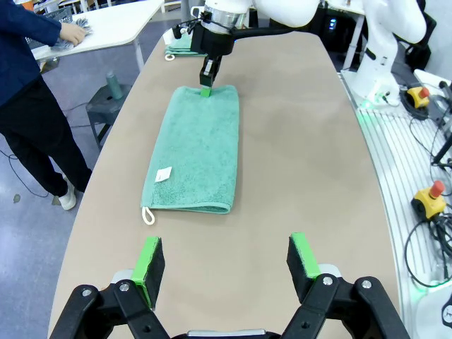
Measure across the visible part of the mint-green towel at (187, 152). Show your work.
Real size ≈ 17.5 cm
Edge pixels: (153, 151), (237, 155)
Apparent size = √((237 − 153)² + (155 − 151)²) = 84 px
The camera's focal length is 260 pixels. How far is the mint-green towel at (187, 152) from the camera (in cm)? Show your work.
Distance = focal length × real size / apparent size = 260 × 17.5 / 84 = 54.2 cm
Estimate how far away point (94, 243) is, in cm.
40.6
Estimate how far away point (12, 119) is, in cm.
73.9
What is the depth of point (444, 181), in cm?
63.3
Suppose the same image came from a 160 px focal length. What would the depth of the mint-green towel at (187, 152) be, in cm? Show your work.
Distance = focal length × real size / apparent size = 160 × 17.5 / 84 = 33.3 cm
